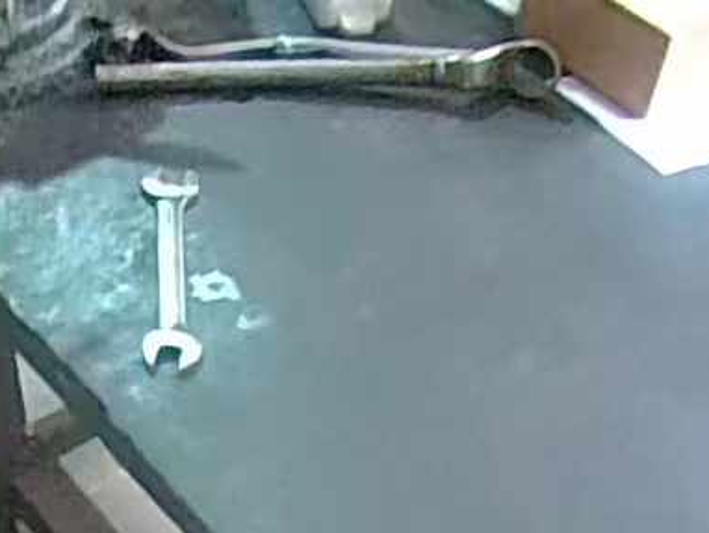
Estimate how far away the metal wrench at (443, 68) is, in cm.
72.3
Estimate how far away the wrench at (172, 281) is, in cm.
61.0
